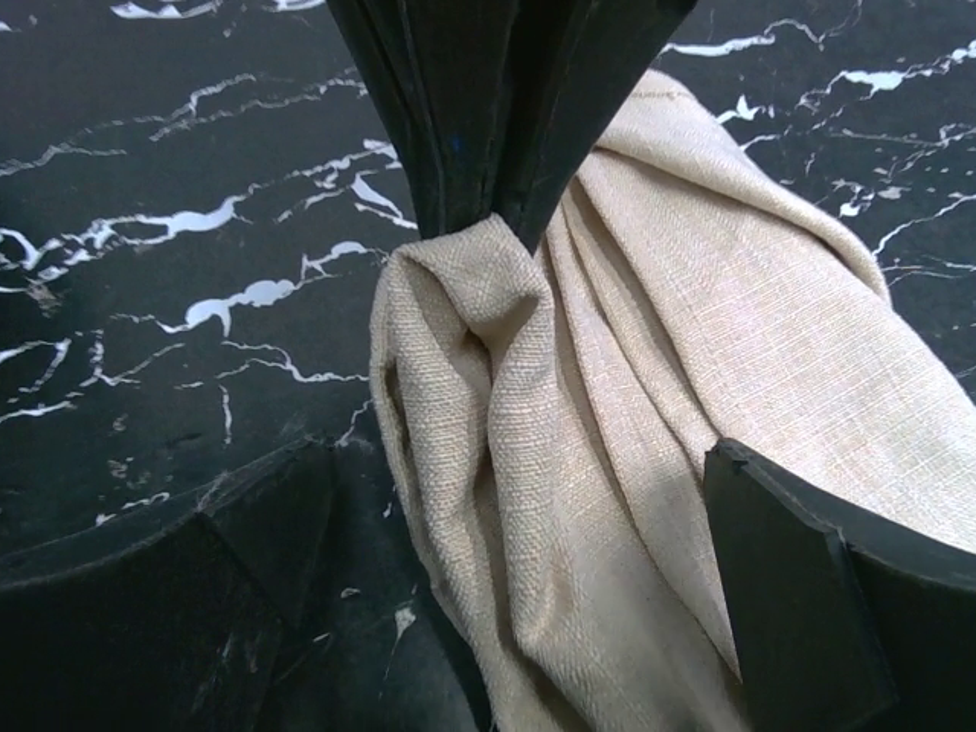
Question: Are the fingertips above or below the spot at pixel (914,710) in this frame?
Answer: Above.

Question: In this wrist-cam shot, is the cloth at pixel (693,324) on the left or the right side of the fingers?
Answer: Right.

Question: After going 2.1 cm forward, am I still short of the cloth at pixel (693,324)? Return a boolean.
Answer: True

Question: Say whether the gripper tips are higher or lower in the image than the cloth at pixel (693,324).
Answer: Lower.

